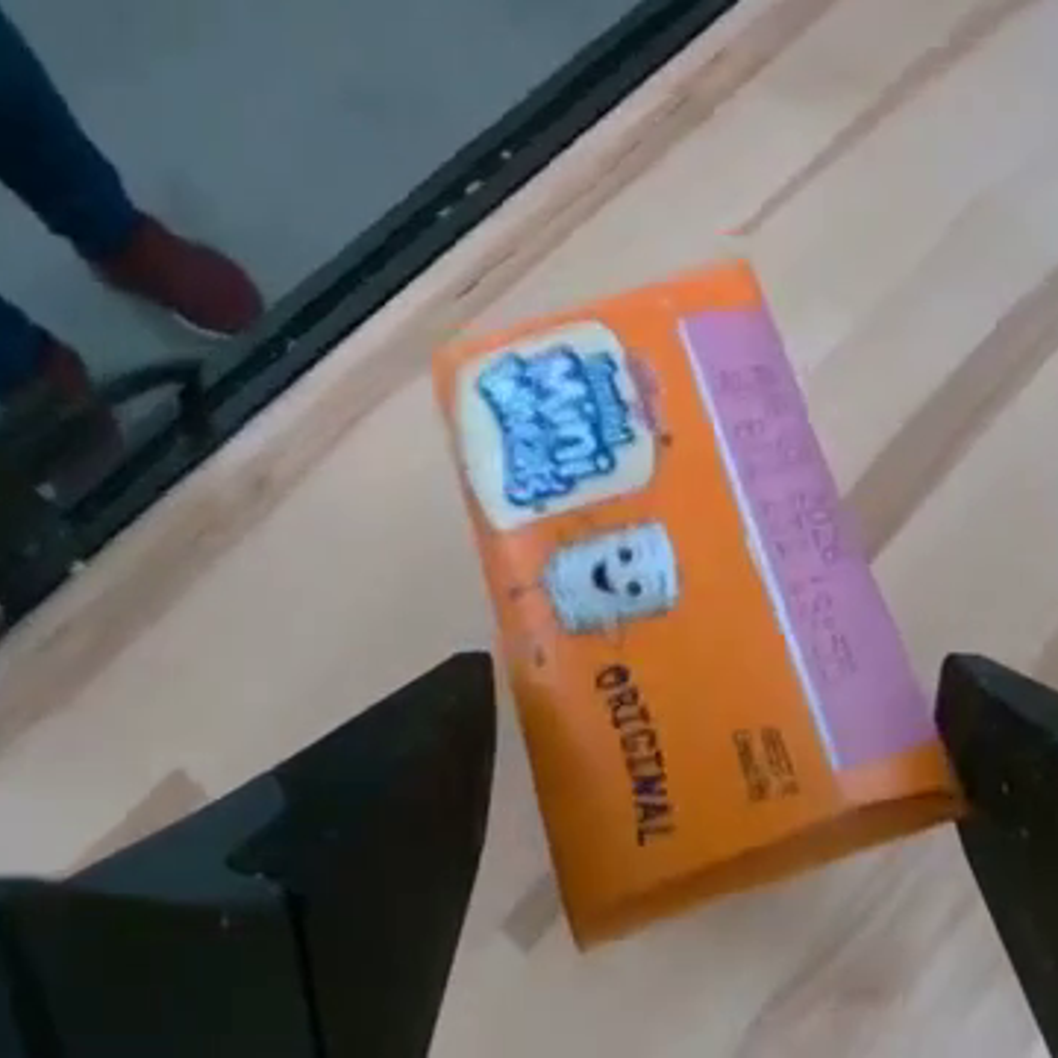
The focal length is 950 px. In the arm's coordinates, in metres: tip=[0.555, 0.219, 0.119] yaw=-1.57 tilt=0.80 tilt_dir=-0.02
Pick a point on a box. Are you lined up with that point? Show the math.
Box: pixel (677, 589)
Spot straight below the gripper: (722, 696)
Error right in the picture ≈ -0.006 m
Error up in the picture ≈ 0.007 m
Picture right, in the arm's axes = (cos(yaw), sin(yaw)) = (cos(-1.57), sin(-1.57)) = (0.001, -1.000)
Picture up, in the arm's axes = (-sin(yaw), cos(yaw)) = (1.000, 0.001)
Move = error right · picture right + error up · picture up = -0.006 · (0.001, -1.000) + 0.007 · (1.000, 0.001) = (0.007, 0.006) m
Target = tip + move = (0.555, 0.219) + (0.007, 0.006) = (0.562, 0.225) m
Distance to move = √(0.007² + 0.006²) = 0.009 m
Lined up (within 0.02 m)? 0.009 < 0.02, so yes
